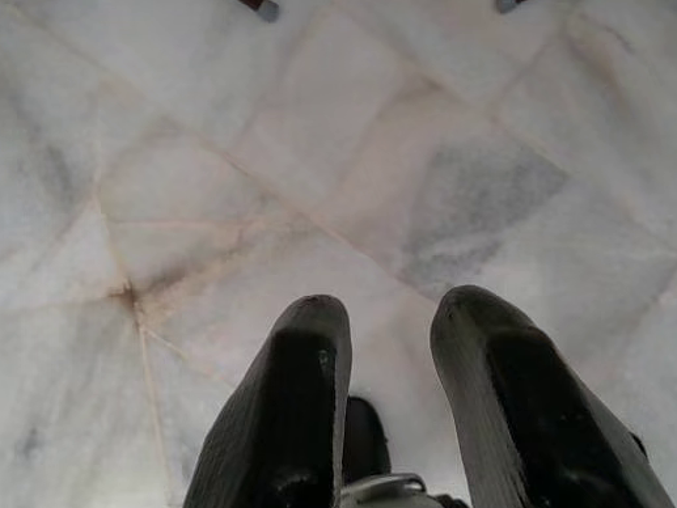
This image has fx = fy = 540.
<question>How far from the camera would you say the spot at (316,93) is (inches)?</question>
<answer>28.8</answer>
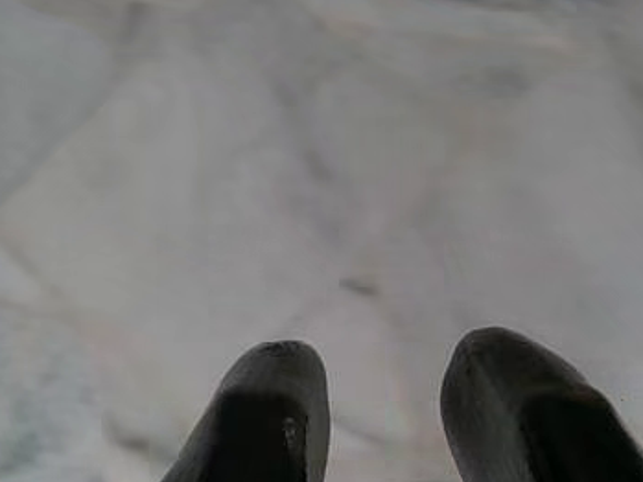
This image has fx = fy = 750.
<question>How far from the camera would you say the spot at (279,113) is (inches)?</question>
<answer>31.8</answer>
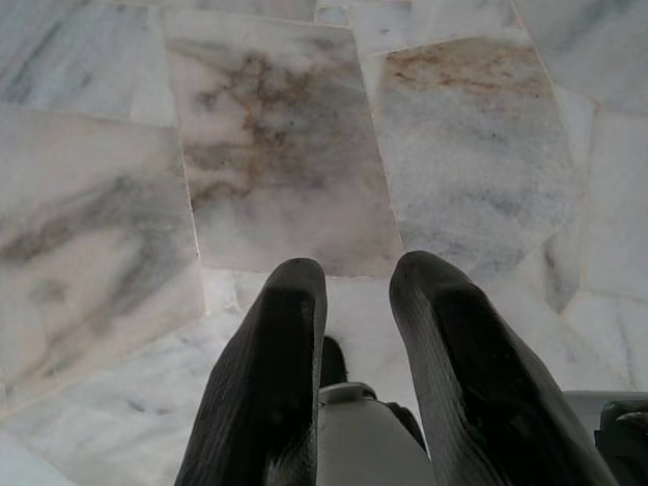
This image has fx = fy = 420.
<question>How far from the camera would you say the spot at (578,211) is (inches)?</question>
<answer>27.7</answer>
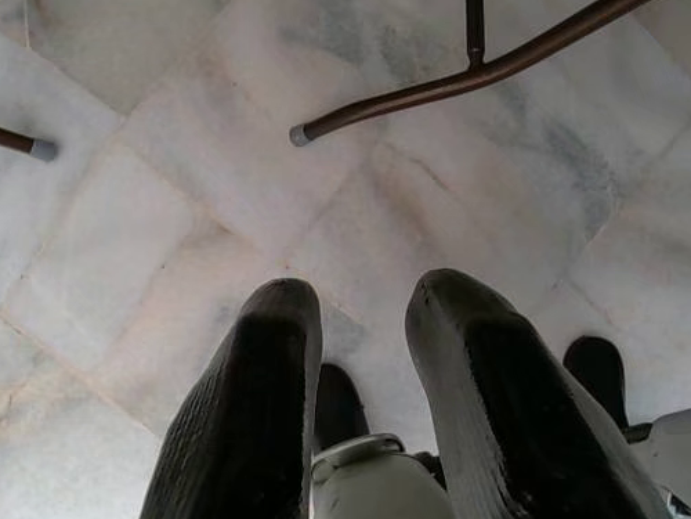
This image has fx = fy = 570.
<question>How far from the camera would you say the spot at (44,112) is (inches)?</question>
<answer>28.1</answer>
